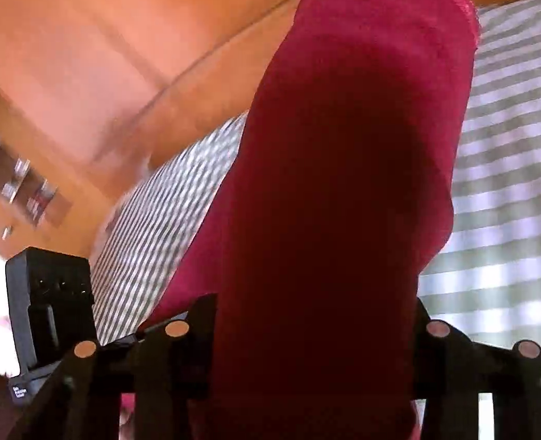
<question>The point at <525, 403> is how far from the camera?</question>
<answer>Around 42 mm.</answer>
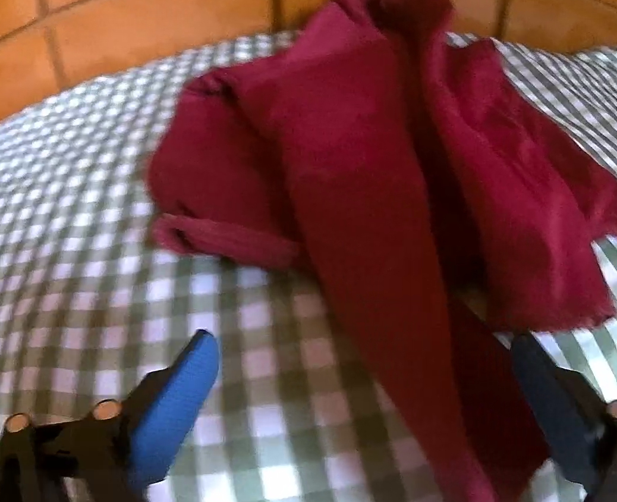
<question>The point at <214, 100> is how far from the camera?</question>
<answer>Around 311 mm.</answer>
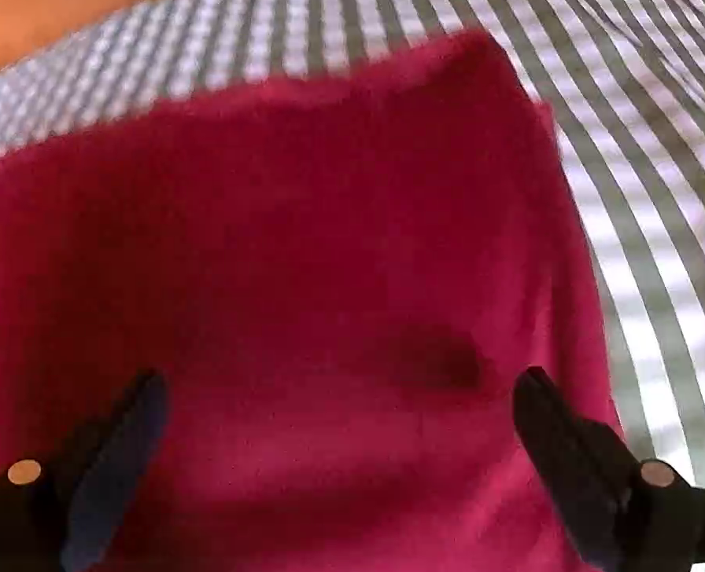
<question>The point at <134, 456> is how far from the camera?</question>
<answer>Around 92 mm.</answer>
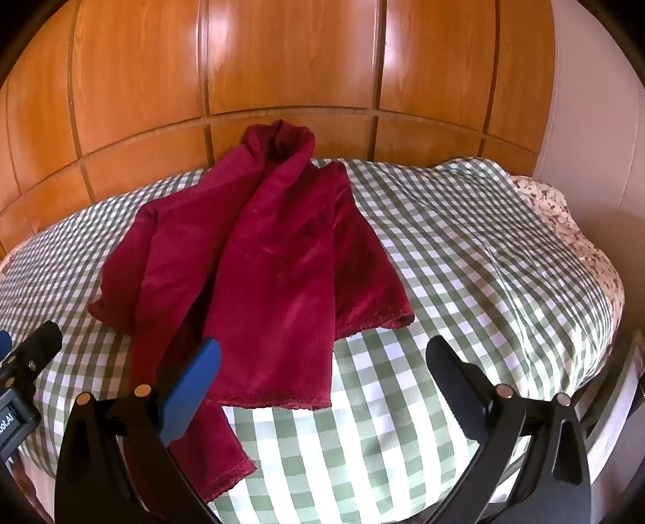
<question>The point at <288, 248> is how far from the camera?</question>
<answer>Around 261 mm.</answer>
